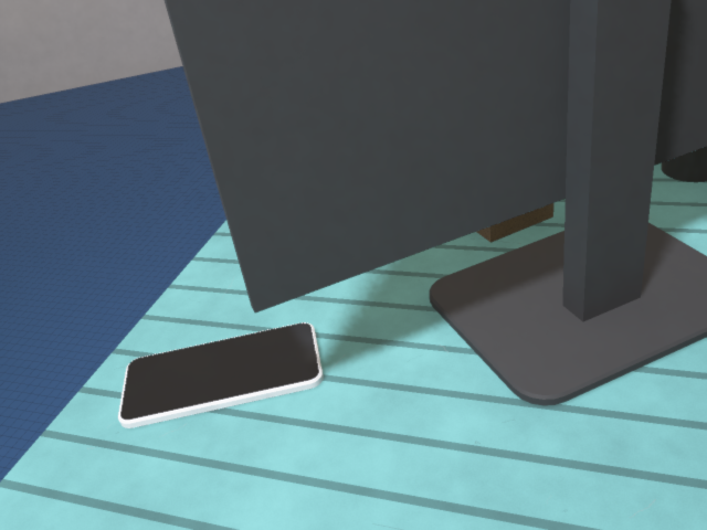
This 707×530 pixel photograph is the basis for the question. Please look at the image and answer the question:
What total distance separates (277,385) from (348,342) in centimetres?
7.4

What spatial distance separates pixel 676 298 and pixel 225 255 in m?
0.418

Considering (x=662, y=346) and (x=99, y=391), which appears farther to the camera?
(x=99, y=391)

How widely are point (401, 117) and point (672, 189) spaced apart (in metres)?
0.398

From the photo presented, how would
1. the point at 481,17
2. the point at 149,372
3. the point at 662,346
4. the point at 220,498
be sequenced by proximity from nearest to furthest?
the point at 481,17, the point at 220,498, the point at 662,346, the point at 149,372

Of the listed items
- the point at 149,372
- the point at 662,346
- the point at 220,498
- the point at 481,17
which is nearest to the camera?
the point at 481,17

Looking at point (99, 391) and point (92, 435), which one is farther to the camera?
point (99, 391)

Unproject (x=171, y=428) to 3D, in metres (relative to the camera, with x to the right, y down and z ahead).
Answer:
(-0.135, 0.122, 0.527)

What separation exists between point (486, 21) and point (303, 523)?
325 mm

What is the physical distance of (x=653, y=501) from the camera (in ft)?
1.374

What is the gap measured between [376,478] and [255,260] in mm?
163

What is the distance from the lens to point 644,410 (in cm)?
47.7

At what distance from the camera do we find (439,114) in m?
0.435

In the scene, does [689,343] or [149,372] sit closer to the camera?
[689,343]

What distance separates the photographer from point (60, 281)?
7.139 ft

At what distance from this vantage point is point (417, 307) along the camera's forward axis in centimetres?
60.4

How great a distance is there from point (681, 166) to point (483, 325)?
0.304m

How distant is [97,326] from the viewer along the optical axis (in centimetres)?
194.8

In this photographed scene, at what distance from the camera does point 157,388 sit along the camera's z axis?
0.554 meters

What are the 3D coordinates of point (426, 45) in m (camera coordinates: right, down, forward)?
(0.043, -0.127, 0.410)

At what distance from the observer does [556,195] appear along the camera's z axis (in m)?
0.506

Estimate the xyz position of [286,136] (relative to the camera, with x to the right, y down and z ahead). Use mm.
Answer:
(-38, -73, 402)

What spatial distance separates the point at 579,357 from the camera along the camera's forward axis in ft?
1.682
